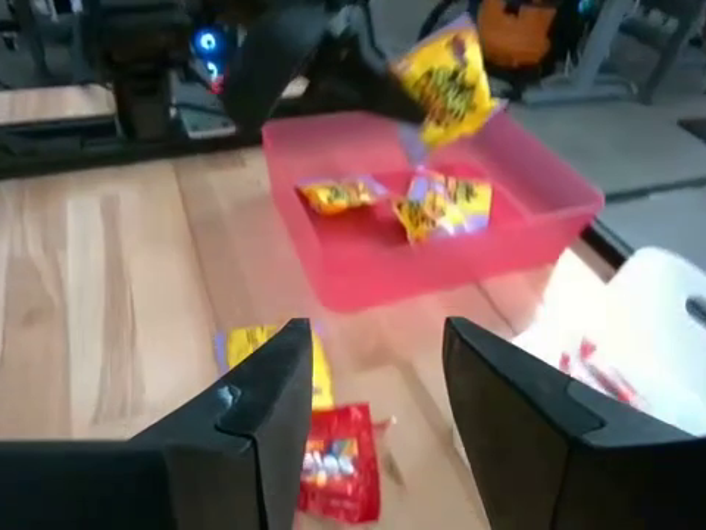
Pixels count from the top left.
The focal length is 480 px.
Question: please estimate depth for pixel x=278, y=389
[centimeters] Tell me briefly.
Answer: Roughly 7.1 cm from the viewpoint.

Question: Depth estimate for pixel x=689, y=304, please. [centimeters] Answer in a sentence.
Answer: That's 33.7 cm.

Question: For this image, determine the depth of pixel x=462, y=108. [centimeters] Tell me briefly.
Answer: About 29.7 cm.

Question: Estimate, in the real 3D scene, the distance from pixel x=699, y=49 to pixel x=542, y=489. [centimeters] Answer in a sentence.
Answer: I get 401.1 cm.

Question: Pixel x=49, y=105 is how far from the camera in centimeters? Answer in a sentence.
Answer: The depth is 53.3 cm.

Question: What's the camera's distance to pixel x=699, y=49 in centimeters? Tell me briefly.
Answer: 309.5 cm.

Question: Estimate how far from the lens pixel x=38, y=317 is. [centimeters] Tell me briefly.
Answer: Around 33.4 cm.

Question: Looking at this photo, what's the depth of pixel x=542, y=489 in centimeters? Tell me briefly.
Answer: Depth: 7.0 cm.

